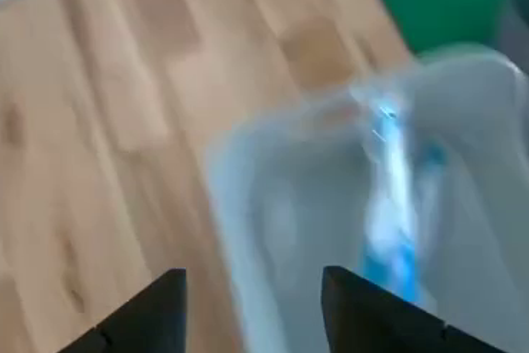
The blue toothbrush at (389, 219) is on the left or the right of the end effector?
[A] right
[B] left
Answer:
[A]
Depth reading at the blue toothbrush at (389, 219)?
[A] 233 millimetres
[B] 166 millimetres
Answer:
[A]
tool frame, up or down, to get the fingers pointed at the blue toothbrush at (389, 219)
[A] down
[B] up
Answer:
[A]
